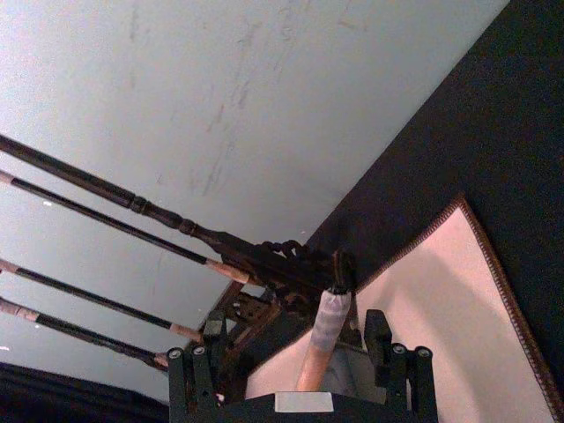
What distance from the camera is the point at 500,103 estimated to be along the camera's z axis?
24.5cm

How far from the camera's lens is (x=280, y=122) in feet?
1.257

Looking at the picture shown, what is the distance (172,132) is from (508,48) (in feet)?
1.095

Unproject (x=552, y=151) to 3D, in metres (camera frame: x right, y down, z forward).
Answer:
(0.153, -0.034, 0.192)

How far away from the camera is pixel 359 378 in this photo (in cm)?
20.3

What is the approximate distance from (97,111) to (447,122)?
0.368 meters

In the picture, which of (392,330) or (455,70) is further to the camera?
(455,70)

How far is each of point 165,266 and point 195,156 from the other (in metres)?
0.239

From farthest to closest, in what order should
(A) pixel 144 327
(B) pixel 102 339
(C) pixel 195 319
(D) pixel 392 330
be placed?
1. (A) pixel 144 327
2. (C) pixel 195 319
3. (B) pixel 102 339
4. (D) pixel 392 330

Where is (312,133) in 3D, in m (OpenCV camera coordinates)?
(0.036, -0.088, 0.388)

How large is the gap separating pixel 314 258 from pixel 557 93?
0.692ft

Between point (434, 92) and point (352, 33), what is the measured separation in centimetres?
9.6

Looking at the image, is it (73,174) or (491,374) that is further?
(73,174)

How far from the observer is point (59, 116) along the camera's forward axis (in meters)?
0.404

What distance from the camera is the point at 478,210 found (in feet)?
0.740

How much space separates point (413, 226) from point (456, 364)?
0.391 feet

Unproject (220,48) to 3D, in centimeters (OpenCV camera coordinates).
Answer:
(-5.8, -16.0, 33.7)

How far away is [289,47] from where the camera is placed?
0.330 meters

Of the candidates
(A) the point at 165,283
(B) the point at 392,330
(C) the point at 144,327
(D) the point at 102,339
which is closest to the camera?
(B) the point at 392,330

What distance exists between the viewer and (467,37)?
307 millimetres

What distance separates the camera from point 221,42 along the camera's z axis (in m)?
0.333

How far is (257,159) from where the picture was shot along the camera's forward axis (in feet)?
1.375

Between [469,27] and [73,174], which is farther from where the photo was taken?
[469,27]
